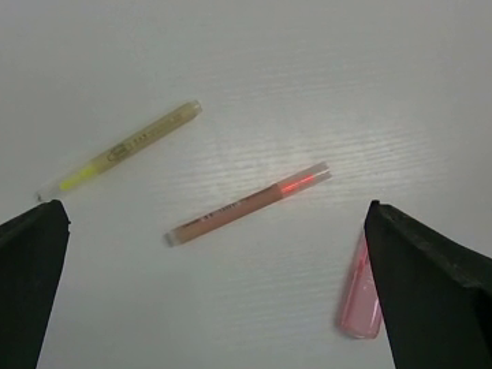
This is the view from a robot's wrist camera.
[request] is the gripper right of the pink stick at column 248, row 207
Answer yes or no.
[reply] no
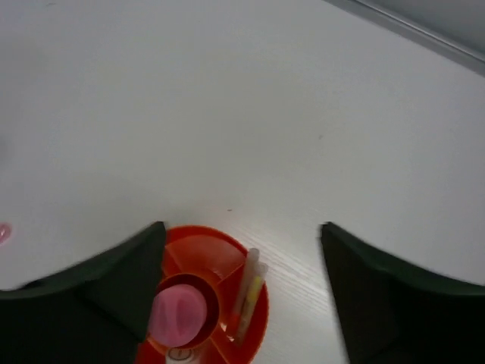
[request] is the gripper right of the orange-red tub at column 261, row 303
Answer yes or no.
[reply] no
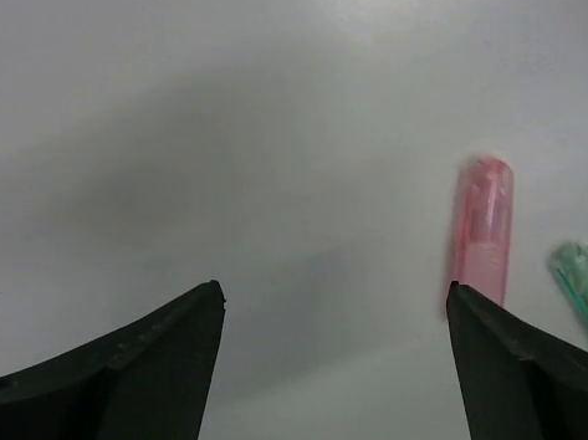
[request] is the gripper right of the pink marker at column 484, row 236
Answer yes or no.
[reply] no
